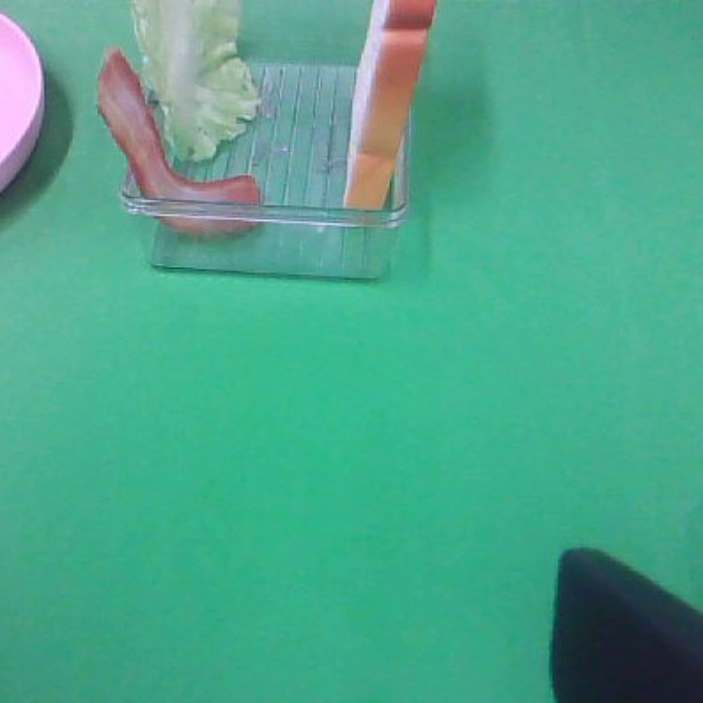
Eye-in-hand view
Going by the hand-eye camera, the hand must shift toward the bread slices at pixel (392, 91) up.
Along the tool axis, the bread slices at pixel (392, 91) sits beyond the tool tip by 0.271 metres.
The arm's lateral step to align the jaws with the bread slices at pixel (392, 91) is 0.062 metres right.
